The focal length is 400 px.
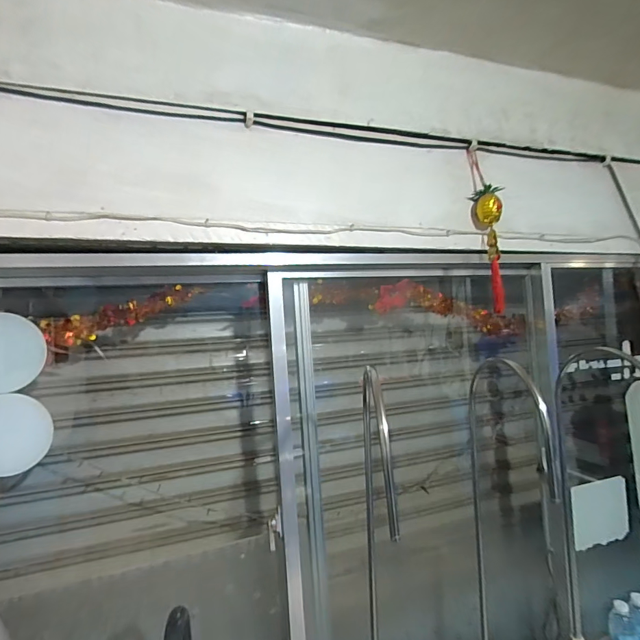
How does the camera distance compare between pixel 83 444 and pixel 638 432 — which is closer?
pixel 83 444

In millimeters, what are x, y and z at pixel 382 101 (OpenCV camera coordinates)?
(139, -492, 892)

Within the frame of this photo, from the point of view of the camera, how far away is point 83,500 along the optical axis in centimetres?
91.1

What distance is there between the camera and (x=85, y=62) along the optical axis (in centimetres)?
72.5

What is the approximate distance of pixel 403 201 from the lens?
89.1 centimetres

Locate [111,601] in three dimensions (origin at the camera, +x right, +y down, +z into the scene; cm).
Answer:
(-40.0, 53.9, 76.1)

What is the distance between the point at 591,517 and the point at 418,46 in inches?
49.53

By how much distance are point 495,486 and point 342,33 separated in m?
1.339

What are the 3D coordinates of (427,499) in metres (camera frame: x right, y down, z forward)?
(0.304, 0.507, 1.124)

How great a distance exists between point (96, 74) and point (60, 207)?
0.267 metres

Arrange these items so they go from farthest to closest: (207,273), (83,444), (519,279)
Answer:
(519,279) → (83,444) → (207,273)

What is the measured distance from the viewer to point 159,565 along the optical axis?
2.600 feet

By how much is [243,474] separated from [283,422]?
30.1 centimetres

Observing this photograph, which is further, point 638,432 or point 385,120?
point 638,432

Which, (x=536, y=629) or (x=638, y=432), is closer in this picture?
(x=536, y=629)

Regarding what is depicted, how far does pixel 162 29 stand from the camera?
76.7cm

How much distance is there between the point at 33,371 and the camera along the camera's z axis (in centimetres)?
73.5

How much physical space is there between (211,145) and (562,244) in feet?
2.897

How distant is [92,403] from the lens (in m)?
0.944

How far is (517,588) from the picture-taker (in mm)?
1003

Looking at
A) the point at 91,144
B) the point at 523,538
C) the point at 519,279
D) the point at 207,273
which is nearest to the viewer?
the point at 91,144

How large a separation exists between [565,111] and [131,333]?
1238mm

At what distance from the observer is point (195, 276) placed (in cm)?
83.1
